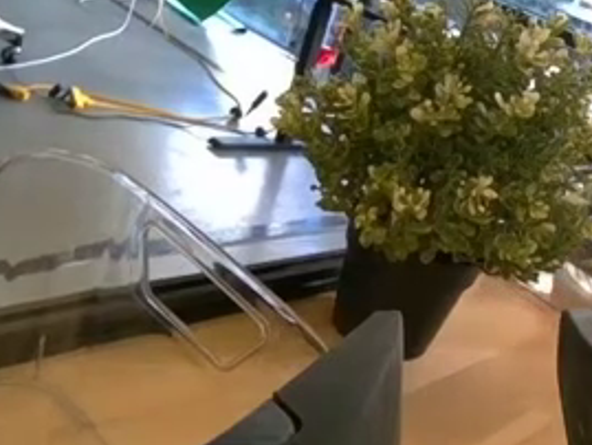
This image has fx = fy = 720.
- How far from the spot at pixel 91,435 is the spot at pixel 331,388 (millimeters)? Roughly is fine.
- 261 mm
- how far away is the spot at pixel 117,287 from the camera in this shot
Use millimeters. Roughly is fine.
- 386 mm
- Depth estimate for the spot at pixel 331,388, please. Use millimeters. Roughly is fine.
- 79 mm
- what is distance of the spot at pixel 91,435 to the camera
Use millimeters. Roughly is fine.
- 313 mm
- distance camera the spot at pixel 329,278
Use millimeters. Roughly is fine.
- 492 mm
